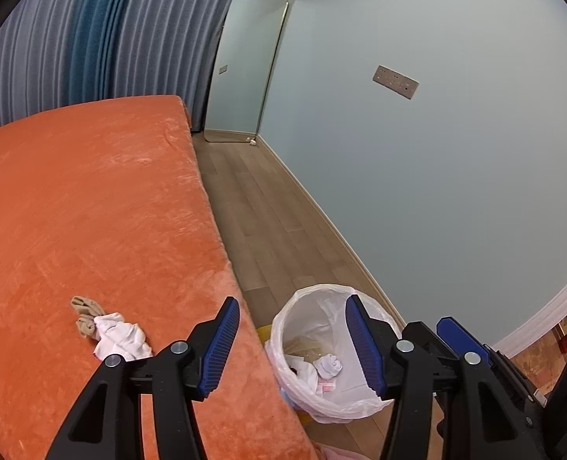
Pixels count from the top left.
Say the depth of the white liner at pixel x=372, y=402. [meters] Tell me briefly. Depth: 0.282 m.
Find the distance between the white crumpled cloth at pixel x=119, y=335 and the orange bed at pixel x=95, y=217. [meters] Tell me briefly. I get 0.319 m.
What's the camera depth reading for the orange bed at pixel x=95, y=217, in meters? Tell me briefly. Roughly 0.420 m from the viewpoint.
Depth reading at the surface at x=426, y=77, in meters? Tell me briefly. The camera is 0.724 m from the surface at x=426, y=77.
What's the z-distance of the white crumpled cloth at pixel x=119, y=335 from the camera, in meters? Tell me briefly. It's about 0.244 m away.
If I'm looking through this camera, how far away is the surface at x=374, y=139, in meters? Tell me briefly. About 1.040 m.
Estimate depth: the surface at x=335, y=122. [meters] Tell me briefly. Estimated at 1.240 m.
